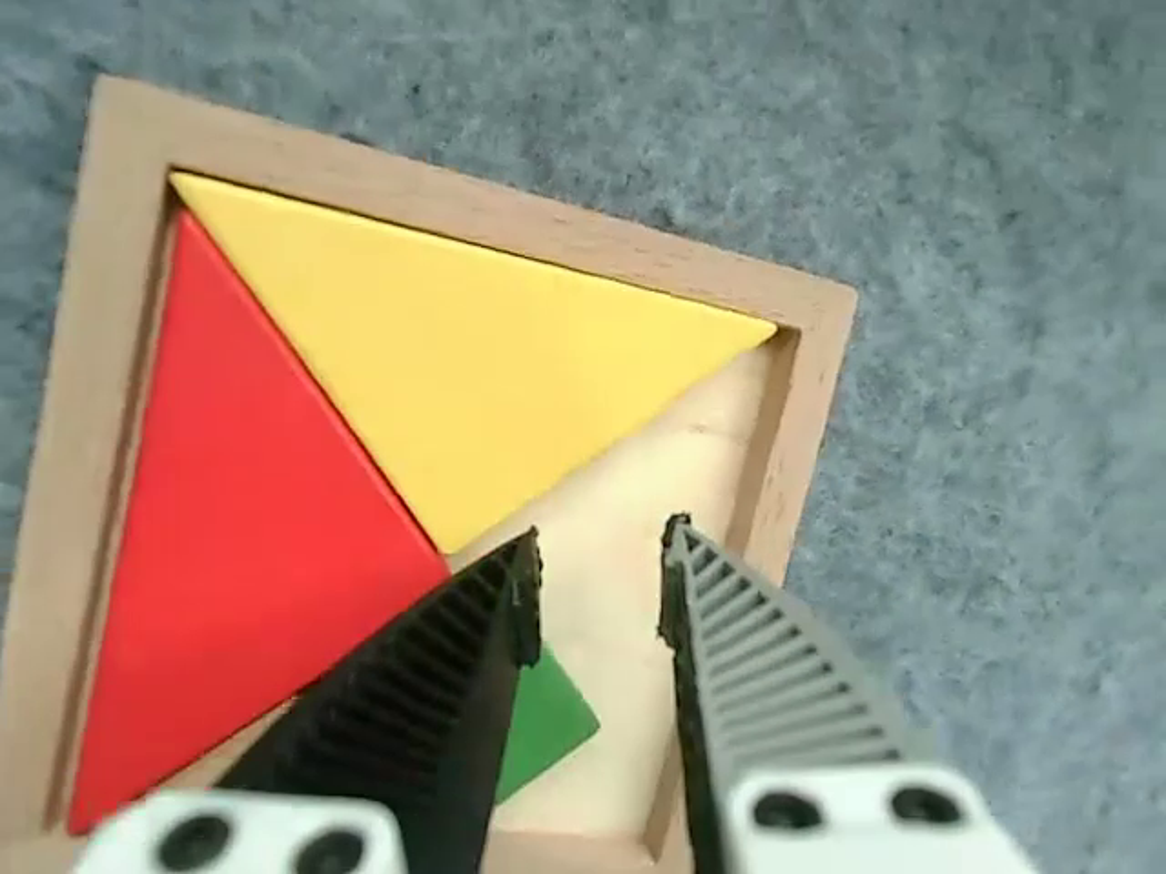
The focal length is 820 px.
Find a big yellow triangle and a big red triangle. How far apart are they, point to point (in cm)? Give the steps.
Big yellow triangle: pixel (476, 363), depth ≈ 13.0 cm
Big red triangle: pixel (219, 528), depth ≈ 12.2 cm
Difference across the image ≈ 4.5 cm
Depth difference = 13.0 − 12.2 = 0.8 cm
Total distance = √(difference across the image² + depth difference²) = √(4.5² + 0.8²) = 4.6 cm
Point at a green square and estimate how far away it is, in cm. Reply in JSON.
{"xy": [547, 721], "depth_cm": 14.1}
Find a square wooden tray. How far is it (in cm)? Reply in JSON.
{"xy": [811, 394], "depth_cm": 14.8}
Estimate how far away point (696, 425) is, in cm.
15.0
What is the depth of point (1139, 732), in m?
0.198
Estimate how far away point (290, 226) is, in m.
0.120
